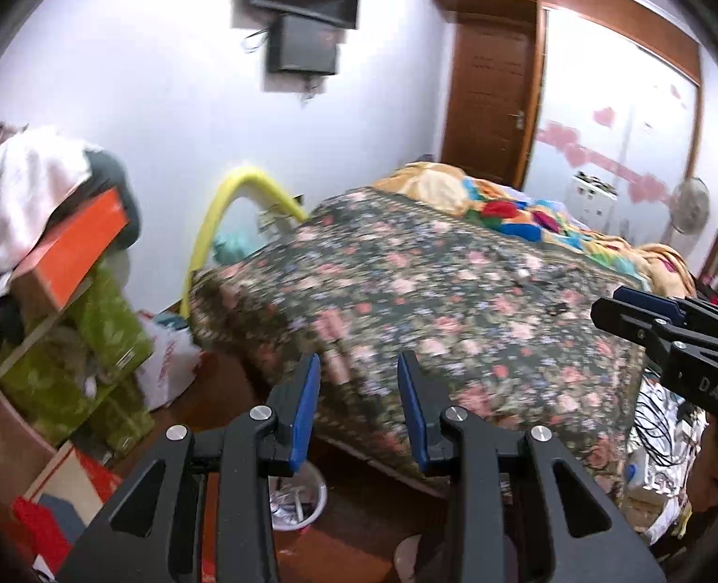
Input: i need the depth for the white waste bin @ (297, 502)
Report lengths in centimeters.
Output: 57.2 cm
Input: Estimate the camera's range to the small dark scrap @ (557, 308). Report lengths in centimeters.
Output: 54.9 cm
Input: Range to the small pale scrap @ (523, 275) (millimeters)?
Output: 620 mm
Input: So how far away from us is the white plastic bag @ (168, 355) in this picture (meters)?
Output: 0.761 m
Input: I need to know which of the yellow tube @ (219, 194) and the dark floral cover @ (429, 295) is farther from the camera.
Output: the yellow tube
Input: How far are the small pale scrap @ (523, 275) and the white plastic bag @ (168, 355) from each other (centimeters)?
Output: 105.8 cm
